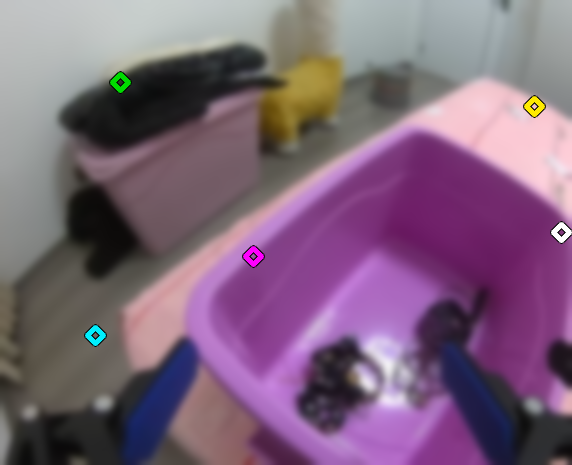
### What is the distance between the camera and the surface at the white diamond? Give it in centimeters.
23.7 centimetres from the camera.

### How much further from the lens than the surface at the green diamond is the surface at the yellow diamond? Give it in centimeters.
The gap is 12.3 centimetres.

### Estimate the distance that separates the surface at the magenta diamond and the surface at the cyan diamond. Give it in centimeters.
Straight line: 102.8 centimetres.

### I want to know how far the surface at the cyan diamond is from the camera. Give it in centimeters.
It's roughly 89.4 centimetres from the lens.

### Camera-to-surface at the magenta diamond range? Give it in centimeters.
The surface at the magenta diamond sits about 20.5 centimetres away.

